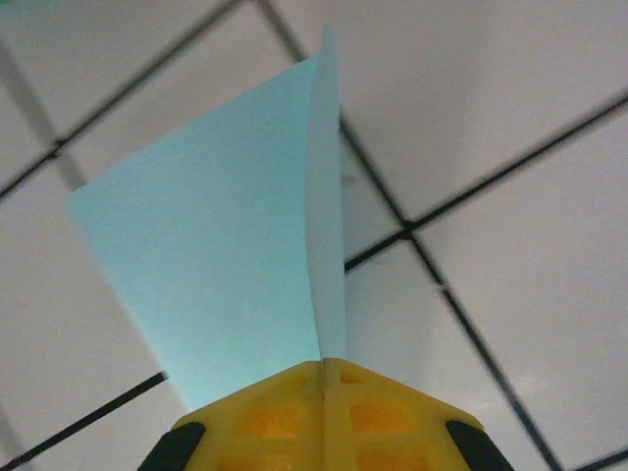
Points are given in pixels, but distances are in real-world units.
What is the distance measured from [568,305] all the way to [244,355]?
0.374 feet

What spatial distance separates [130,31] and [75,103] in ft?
0.12

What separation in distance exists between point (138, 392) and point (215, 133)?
111 millimetres

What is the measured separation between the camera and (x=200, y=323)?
0.15 meters

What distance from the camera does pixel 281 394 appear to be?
0.07m

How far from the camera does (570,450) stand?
0.13 meters

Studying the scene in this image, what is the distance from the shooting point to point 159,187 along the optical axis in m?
0.15

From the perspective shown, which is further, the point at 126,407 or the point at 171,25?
the point at 126,407

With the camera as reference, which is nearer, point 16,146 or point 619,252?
point 619,252

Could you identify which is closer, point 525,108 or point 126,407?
point 525,108

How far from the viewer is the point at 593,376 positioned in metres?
0.13

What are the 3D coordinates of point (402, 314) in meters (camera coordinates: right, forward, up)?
(0.031, 0.137, -0.026)

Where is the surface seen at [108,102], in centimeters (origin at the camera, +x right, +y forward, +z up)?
(-8.0, 15.0, 5.3)

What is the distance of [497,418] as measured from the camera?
0.13 meters

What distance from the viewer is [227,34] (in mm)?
138

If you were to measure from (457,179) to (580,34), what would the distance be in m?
0.06

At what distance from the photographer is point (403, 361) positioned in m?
0.14

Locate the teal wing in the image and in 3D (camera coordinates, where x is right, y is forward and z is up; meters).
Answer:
(226, 265), at (-0.033, 0.145, -0.010)
